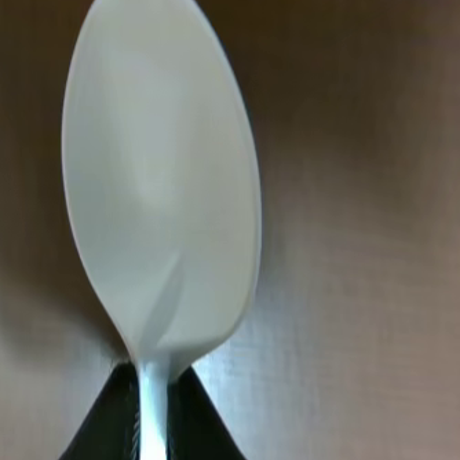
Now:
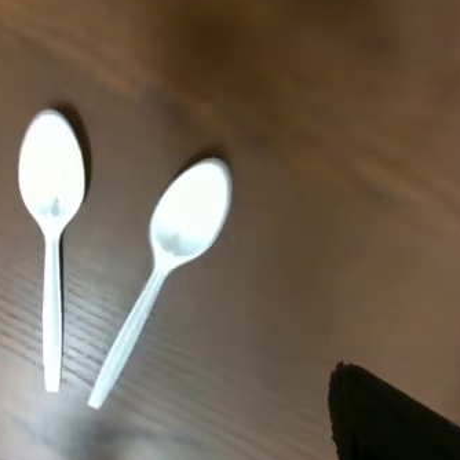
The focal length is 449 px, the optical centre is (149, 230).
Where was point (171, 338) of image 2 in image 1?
out of view
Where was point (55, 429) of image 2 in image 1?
out of view
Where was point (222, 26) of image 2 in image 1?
out of view
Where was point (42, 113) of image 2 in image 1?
out of view
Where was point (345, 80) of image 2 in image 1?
out of view
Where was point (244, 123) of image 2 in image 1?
out of view
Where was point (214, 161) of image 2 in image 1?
out of view
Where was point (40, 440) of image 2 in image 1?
out of view
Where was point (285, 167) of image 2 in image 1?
out of view
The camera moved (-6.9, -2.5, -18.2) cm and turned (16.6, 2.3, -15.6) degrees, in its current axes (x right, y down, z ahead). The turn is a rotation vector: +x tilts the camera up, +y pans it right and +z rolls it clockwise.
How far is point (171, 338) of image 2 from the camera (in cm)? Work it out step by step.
Match in image 1: out of view, so can't triangulate
Estimated depth ~ 27.4 cm
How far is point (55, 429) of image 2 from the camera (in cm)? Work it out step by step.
Match in image 1: out of view, so can't triangulate
Estimated depth ~ 28.7 cm
